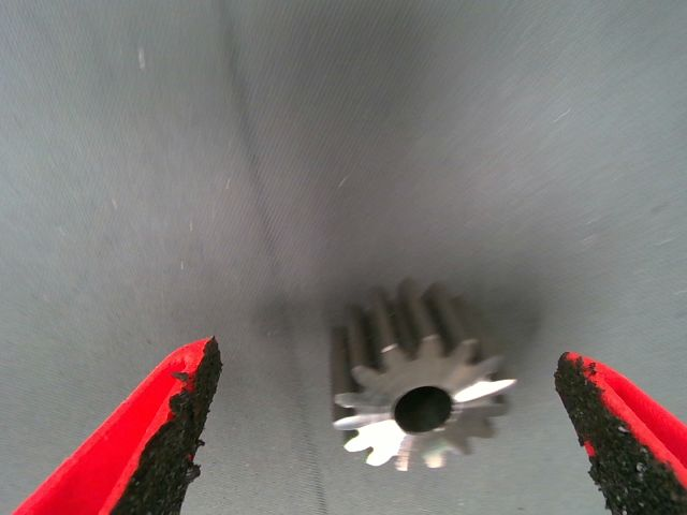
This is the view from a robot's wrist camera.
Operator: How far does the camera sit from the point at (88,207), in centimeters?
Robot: Depth: 9 centimetres.
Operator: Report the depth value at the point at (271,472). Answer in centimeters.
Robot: The point at (271,472) sits about 14 centimetres away.
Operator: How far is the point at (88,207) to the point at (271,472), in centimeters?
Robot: roughly 10 centimetres
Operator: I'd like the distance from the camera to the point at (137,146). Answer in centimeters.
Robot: About 9 centimetres from the camera.
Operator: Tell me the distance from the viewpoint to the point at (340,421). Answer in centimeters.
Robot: Around 9 centimetres.
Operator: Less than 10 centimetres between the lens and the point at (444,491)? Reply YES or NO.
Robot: NO.
